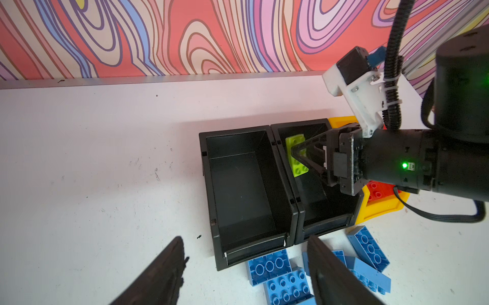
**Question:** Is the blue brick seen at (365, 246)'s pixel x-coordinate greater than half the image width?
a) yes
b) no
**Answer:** a

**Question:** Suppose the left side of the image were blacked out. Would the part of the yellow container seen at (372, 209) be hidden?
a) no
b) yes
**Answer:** a

